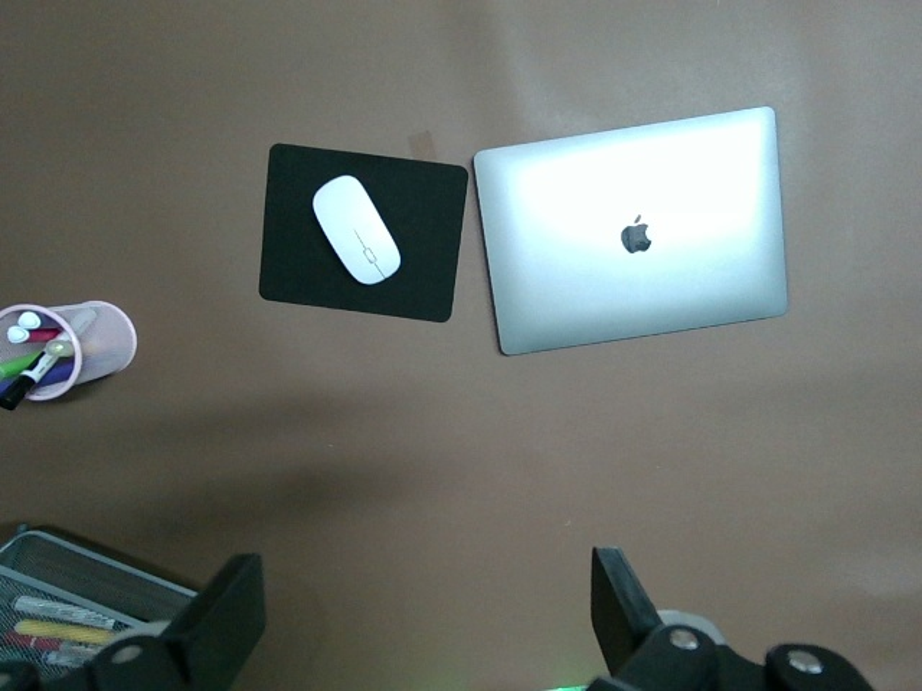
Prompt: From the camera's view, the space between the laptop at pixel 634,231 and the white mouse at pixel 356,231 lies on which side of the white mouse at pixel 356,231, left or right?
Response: right

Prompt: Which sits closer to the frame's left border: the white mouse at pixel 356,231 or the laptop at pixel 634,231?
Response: the white mouse

